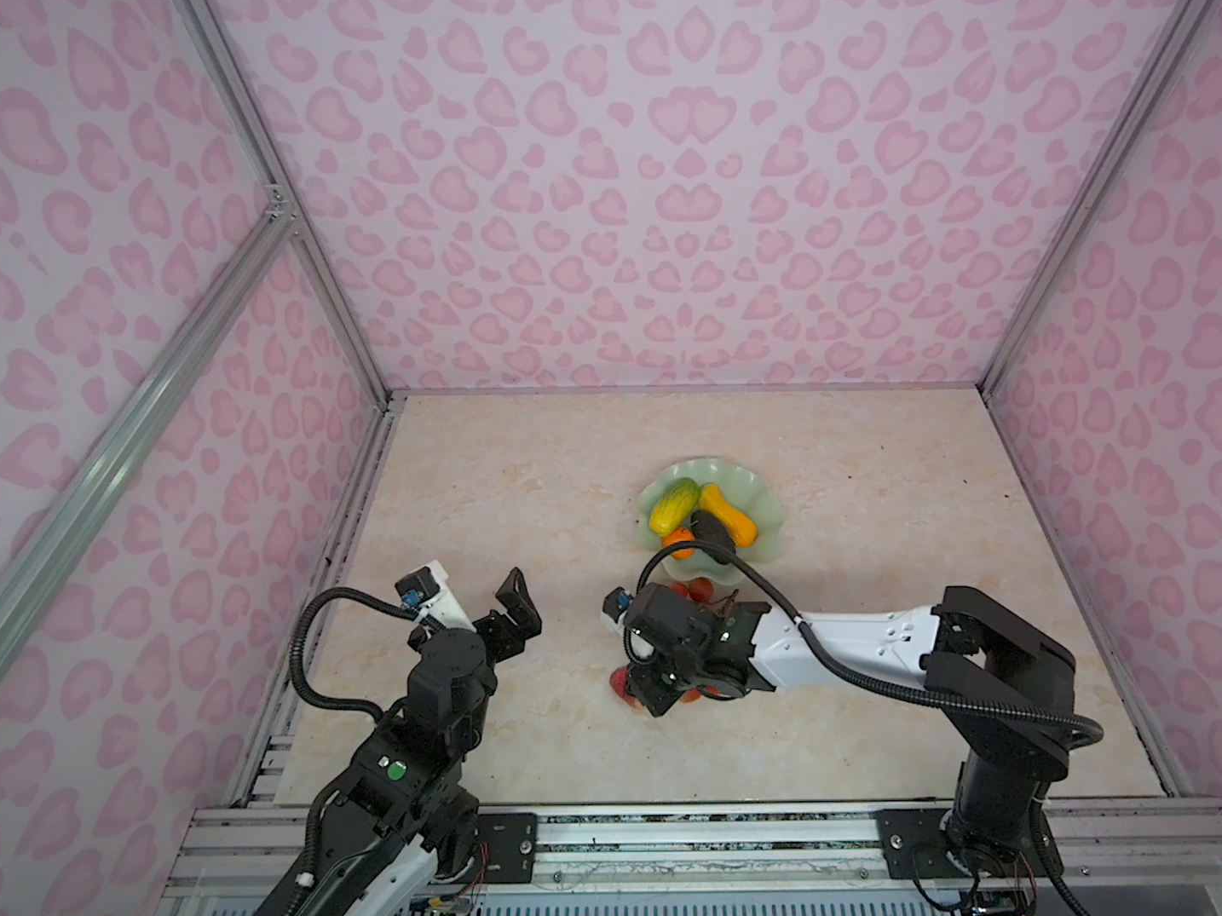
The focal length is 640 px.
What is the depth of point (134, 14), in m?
0.70
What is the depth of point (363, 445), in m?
1.22
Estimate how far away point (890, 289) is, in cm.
110.9
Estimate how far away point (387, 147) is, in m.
0.92
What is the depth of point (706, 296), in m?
1.11
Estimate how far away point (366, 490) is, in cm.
111.8
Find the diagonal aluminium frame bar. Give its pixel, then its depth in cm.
(188, 337), 74.7 cm
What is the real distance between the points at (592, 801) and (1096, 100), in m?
1.14
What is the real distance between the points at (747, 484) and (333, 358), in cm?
75.4
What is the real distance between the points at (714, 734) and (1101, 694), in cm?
53.4
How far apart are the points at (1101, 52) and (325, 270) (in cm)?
115.6
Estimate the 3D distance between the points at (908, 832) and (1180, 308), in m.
0.75
